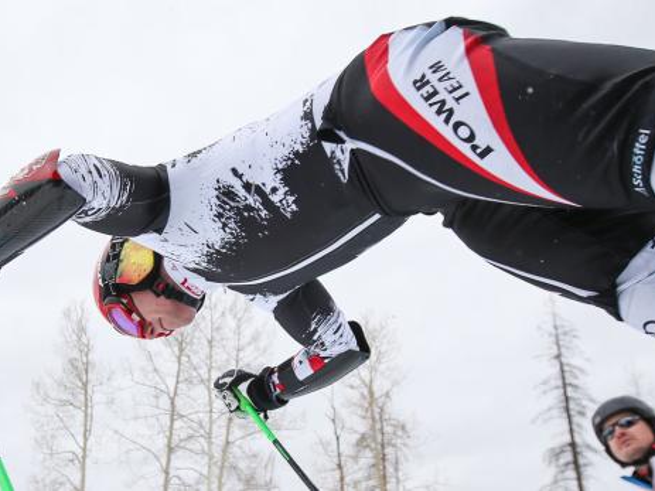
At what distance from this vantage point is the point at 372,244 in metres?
2.04

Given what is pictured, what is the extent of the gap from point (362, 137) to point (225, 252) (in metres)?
0.72

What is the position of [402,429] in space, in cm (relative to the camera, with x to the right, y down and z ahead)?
(176, 433, 1544)

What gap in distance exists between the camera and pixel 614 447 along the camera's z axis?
3138 millimetres

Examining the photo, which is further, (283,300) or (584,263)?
(283,300)

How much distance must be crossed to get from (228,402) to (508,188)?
96.1 inches

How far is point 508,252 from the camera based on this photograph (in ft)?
6.03

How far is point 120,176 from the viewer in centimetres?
190

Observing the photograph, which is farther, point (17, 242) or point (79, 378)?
point (79, 378)

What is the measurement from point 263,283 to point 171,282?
0.60m

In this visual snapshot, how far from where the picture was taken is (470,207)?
1.92 metres

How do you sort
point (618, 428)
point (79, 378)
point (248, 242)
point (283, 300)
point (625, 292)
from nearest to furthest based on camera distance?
1. point (625, 292)
2. point (248, 242)
3. point (283, 300)
4. point (618, 428)
5. point (79, 378)

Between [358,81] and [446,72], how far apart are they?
0.87ft

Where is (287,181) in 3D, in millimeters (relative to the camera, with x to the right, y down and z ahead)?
(-111, -178, 1817)

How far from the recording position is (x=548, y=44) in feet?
4.33

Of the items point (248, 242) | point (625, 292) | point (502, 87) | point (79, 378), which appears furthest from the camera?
point (79, 378)

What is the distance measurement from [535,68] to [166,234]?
1300 mm

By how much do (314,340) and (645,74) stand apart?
192cm

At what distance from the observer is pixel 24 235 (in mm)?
1868

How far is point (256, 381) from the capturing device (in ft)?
11.1

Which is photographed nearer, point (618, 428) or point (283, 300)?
point (283, 300)

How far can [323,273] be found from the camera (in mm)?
2283

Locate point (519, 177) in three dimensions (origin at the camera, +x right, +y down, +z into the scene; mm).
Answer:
(391, -138, 1347)
